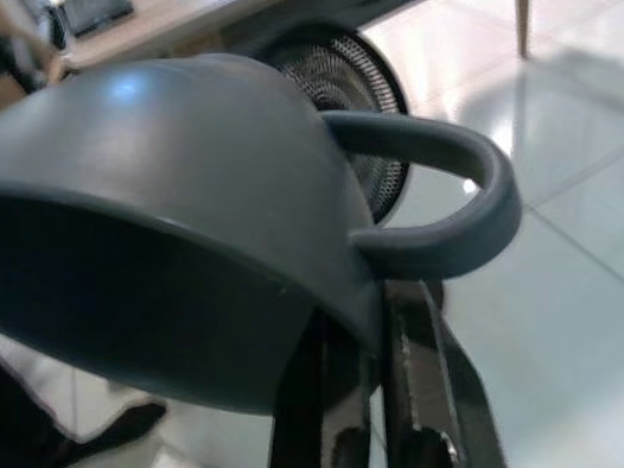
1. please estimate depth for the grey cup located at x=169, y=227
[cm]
6.2 cm from the camera.
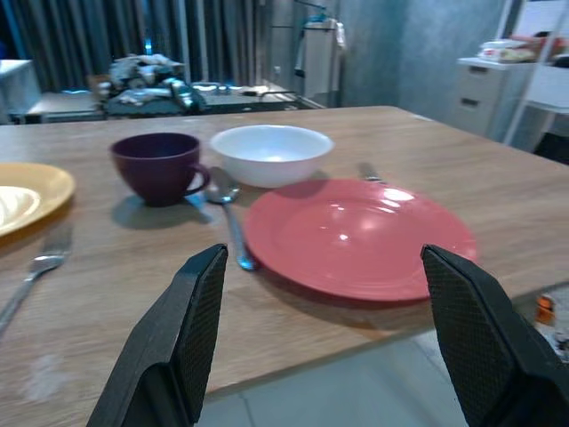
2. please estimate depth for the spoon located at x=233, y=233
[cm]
35.8 cm from the camera.
